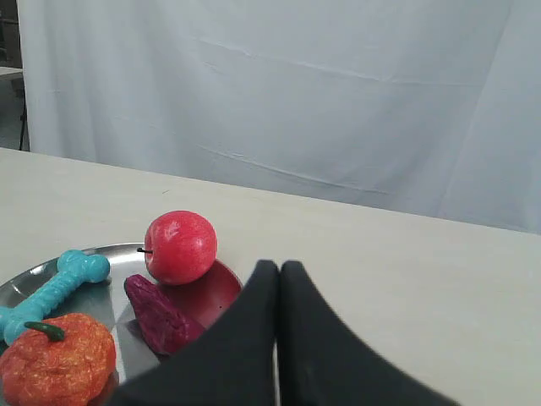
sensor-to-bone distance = 452 mm
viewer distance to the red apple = 439 mm
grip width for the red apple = 78 mm
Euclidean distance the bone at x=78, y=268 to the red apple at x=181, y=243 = 118 mm
